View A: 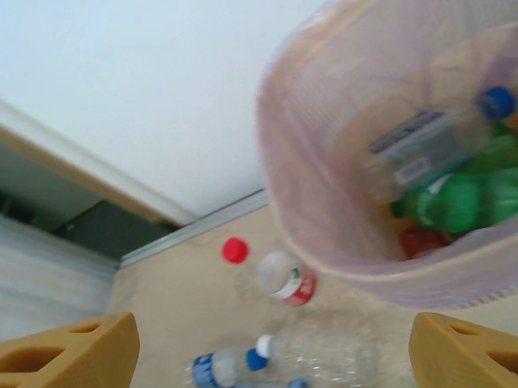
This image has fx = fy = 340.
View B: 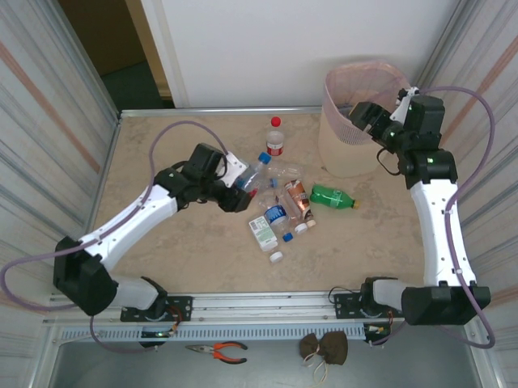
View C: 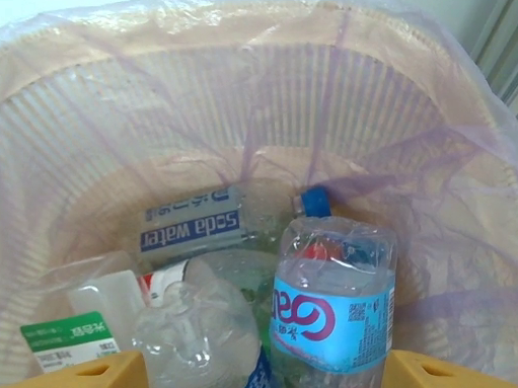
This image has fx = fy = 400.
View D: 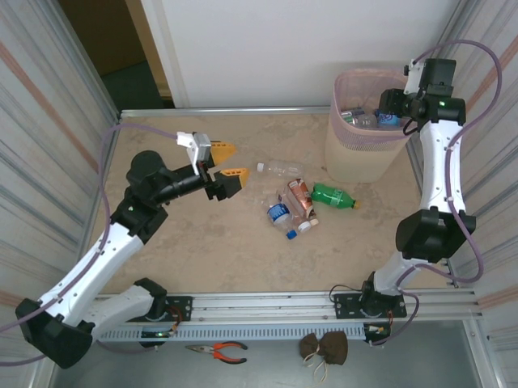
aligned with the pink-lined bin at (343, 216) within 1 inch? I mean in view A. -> no
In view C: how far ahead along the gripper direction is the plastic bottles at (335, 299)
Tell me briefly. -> 3.1 inches forward.
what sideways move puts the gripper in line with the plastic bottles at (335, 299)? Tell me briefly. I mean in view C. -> 1.3 inches to the right, approximately.
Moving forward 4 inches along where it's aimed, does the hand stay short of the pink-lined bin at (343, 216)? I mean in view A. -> yes
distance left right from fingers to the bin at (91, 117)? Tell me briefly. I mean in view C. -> Close to 4.0 inches to the left.
